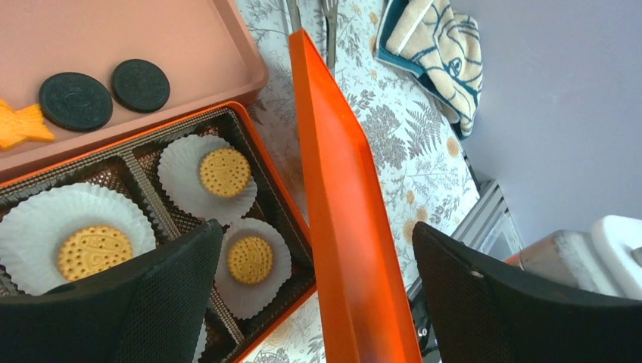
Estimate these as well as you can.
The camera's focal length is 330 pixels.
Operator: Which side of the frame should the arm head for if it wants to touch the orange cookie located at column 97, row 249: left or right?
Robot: left
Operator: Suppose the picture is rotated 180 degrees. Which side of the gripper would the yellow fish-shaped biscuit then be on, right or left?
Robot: right
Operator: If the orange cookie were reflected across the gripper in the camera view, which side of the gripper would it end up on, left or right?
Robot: right
